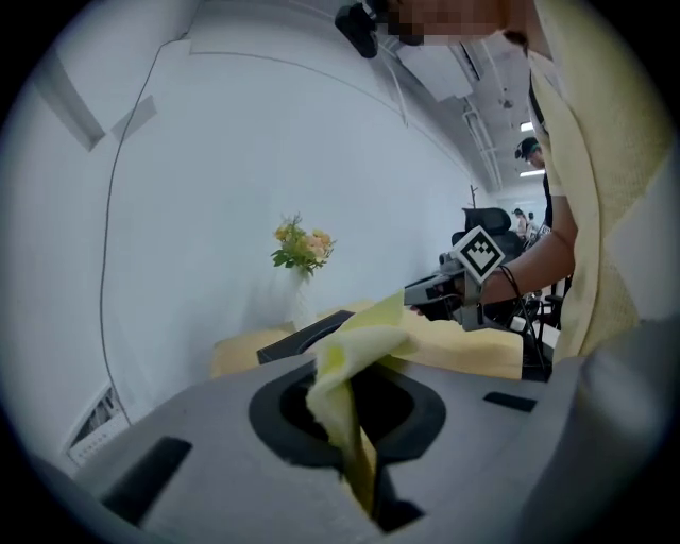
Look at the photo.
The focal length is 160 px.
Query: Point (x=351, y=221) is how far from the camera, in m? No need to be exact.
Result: 0.78 m.
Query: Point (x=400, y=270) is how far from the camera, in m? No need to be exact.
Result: 1.01 m.
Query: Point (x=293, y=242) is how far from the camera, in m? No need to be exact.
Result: 0.39 m.
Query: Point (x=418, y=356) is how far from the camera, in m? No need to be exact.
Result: 0.30 m.
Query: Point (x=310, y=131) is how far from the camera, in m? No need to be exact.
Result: 0.63 m.
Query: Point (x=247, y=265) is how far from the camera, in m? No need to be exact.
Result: 0.52 m.
